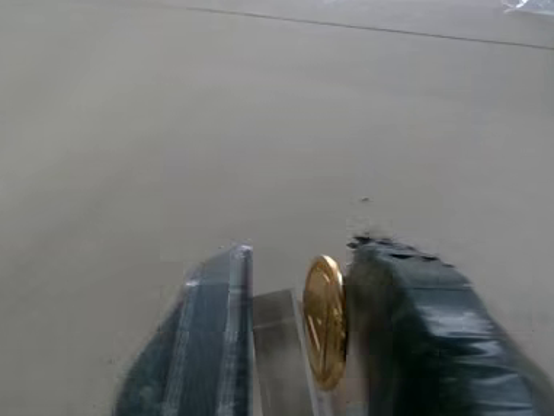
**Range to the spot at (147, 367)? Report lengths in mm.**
Around 69mm.

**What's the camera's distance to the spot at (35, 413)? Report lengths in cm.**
Around 13.9cm.

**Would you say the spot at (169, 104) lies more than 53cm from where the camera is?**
Nope.

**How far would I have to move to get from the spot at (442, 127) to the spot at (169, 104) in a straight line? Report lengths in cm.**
Around 10.4cm.

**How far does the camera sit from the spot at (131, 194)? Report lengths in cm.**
Around 19.0cm.

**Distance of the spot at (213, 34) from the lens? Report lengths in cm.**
Around 25.5cm.

